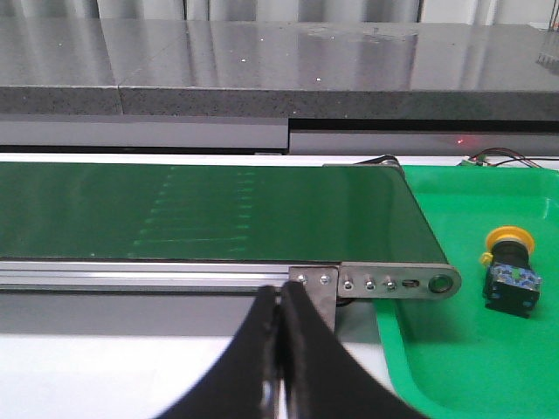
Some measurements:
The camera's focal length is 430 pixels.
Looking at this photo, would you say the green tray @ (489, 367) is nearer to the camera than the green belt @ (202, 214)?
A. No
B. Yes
B.

